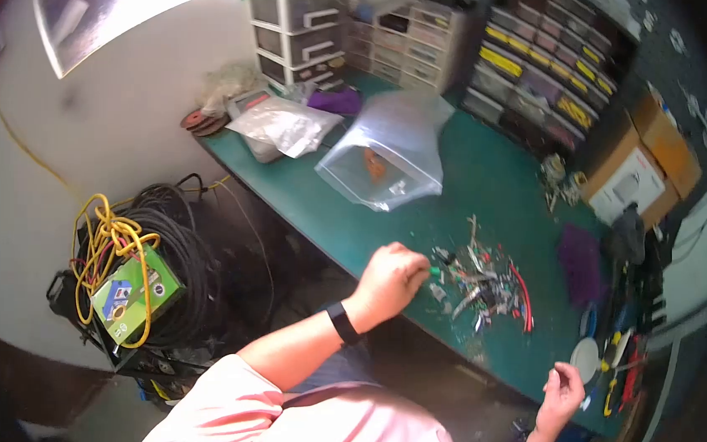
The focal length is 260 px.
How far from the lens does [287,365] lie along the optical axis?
29.7 cm

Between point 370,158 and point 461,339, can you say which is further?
point 370,158

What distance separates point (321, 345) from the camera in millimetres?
307

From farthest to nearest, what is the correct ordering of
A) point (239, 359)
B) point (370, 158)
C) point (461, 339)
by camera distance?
point (370, 158), point (461, 339), point (239, 359)

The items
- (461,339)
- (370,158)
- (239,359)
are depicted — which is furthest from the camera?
(370,158)

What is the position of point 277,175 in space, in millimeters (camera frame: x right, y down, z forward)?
(-146, -86, 470)

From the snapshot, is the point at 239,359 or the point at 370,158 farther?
the point at 370,158

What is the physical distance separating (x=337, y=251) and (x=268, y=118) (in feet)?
0.93

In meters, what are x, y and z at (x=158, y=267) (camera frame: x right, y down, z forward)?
(-0.324, 0.084, 0.332)

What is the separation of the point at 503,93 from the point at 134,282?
0.92m

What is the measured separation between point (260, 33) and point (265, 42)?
1.44 inches

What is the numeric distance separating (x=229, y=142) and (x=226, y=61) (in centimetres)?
29.6

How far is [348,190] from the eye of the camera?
16.71 inches

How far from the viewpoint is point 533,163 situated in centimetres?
55.9

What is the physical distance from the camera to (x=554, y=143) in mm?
511

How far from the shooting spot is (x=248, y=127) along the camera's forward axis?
0.45 m

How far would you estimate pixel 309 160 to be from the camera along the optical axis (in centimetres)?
46.8

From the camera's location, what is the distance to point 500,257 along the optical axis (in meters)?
0.42

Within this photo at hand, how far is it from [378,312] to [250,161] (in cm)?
37.8

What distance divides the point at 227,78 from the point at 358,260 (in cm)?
56.7

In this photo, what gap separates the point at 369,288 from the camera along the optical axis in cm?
32.9

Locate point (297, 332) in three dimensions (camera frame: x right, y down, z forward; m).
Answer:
(-0.073, 0.149, 0.312)
